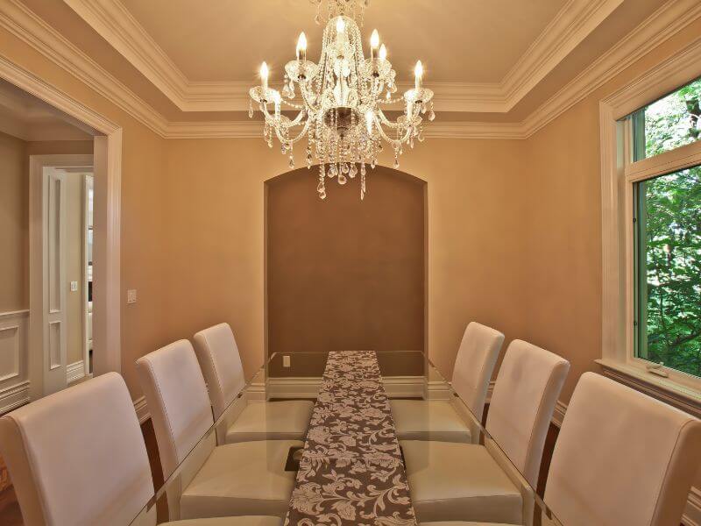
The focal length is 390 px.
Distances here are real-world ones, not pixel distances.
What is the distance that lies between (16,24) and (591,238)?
3577mm

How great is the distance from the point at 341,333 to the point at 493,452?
8.64ft

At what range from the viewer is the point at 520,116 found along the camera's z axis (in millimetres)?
3346

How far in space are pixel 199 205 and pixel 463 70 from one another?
2490 mm

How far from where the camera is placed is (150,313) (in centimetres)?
329

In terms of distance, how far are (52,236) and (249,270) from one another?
2.01m

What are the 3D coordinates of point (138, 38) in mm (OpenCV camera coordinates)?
(-1332, -1414, 2445)

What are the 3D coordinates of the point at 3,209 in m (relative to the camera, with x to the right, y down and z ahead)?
(-3.12, -0.48, 3.50)

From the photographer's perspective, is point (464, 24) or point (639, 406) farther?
point (464, 24)

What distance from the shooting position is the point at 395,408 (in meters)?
1.70

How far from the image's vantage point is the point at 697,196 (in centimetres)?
201

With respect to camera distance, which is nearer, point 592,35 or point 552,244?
point 592,35

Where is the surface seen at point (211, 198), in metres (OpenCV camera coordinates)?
(-1.26, -0.59, 3.54)

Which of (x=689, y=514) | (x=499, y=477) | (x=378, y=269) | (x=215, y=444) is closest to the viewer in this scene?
(x=499, y=477)

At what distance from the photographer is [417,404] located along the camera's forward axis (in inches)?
73.2

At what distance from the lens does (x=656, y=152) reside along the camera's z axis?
227 cm

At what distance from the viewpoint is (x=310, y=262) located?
3973mm

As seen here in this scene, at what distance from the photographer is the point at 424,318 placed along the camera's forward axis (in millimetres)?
3908

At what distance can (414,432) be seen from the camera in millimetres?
1590

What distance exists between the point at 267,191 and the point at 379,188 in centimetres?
111

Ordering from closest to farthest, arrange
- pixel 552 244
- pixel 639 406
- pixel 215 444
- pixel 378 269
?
pixel 639 406 → pixel 215 444 → pixel 552 244 → pixel 378 269

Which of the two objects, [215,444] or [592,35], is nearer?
[215,444]

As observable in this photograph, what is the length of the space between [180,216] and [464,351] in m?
2.71
